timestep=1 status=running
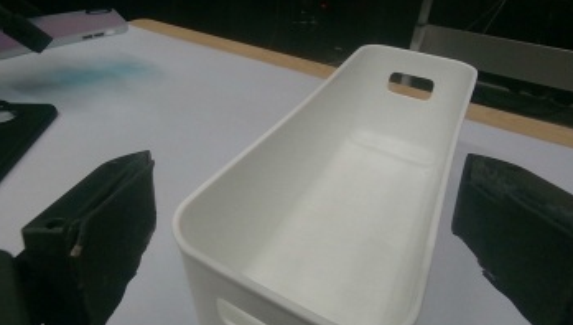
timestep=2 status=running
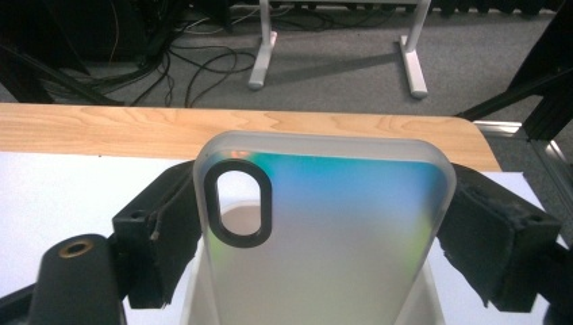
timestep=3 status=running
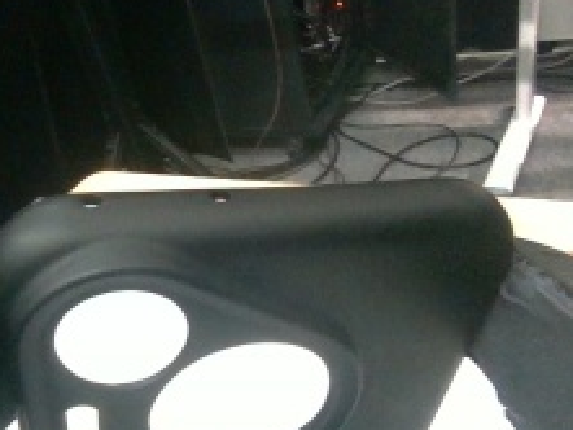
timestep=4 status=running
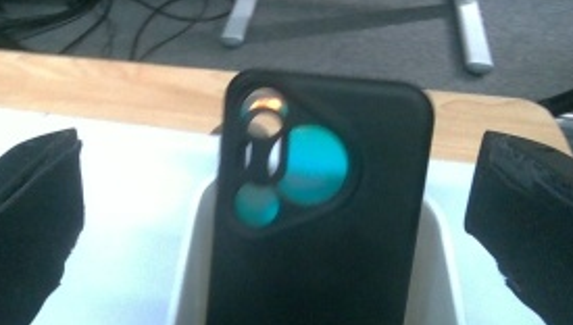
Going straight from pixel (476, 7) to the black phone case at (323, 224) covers 161.3 cm.
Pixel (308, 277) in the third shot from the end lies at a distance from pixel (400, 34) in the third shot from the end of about 187.8 cm.
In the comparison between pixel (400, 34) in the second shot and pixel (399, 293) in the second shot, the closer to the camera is pixel (399, 293) in the second shot.
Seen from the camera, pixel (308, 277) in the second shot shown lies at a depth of 8.7 cm.
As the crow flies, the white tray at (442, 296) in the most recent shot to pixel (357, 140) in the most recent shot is 6.2 cm.
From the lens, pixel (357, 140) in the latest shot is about 16.9 cm away.
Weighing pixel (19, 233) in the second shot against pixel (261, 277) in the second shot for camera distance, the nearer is pixel (261, 277) in the second shot.
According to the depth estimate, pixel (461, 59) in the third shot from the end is 151.6 cm from the camera.
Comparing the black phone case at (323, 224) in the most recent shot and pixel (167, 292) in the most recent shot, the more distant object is pixel (167, 292) in the most recent shot.
